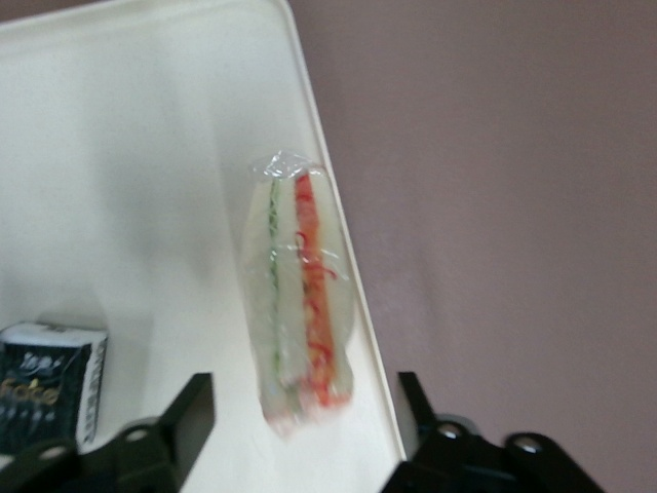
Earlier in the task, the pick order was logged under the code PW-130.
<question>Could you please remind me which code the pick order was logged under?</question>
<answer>PW-130</answer>
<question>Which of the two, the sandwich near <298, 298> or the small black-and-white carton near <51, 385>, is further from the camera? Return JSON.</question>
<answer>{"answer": "small black-and-white carton"}</answer>
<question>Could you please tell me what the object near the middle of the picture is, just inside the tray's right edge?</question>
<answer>It looks like a sandwich in clear plastic wrap.</answer>
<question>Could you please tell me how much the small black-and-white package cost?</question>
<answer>I'm sorry, but the photo doesn't show what the package cost.</answer>
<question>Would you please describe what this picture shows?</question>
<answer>A pale tray on a plain mauve-brown surface holds a clear-wrapped sandwich with red and green stripes and a small black-and-white package, with two black gripper fingers at the bottom edge.</answer>
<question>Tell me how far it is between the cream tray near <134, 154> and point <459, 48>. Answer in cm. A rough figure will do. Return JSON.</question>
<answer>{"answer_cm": 22}</answer>
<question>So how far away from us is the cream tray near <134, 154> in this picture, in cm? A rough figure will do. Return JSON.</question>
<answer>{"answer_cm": 25}</answer>
